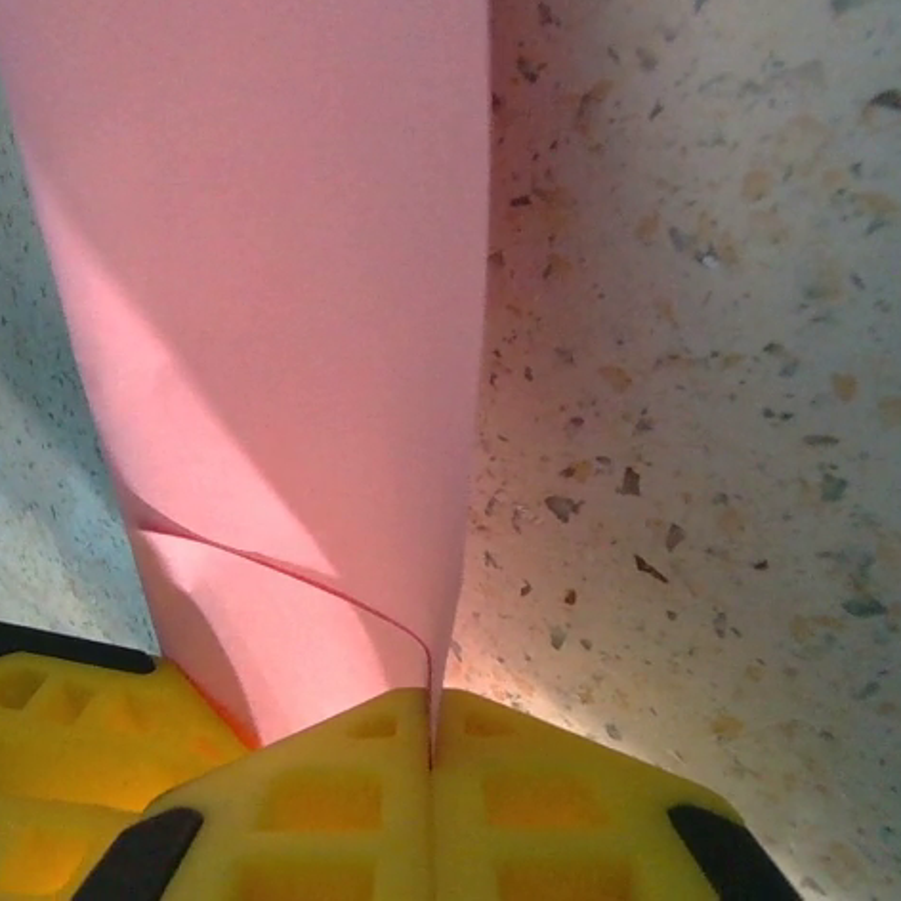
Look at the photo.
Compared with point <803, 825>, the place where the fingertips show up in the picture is higher.
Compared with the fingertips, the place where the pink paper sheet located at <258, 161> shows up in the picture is higher.
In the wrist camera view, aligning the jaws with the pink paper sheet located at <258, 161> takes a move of 22 mm left and 63 mm up.
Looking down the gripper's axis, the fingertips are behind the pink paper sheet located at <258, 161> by 32 mm.
